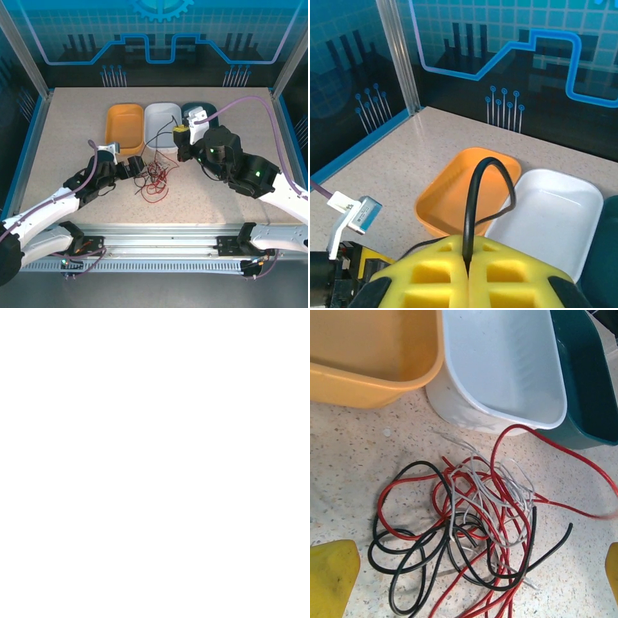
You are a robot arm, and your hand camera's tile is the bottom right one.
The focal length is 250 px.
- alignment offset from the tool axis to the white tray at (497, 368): Right 19 mm, up 35 mm.
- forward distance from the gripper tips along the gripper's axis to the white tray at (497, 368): 287 mm.
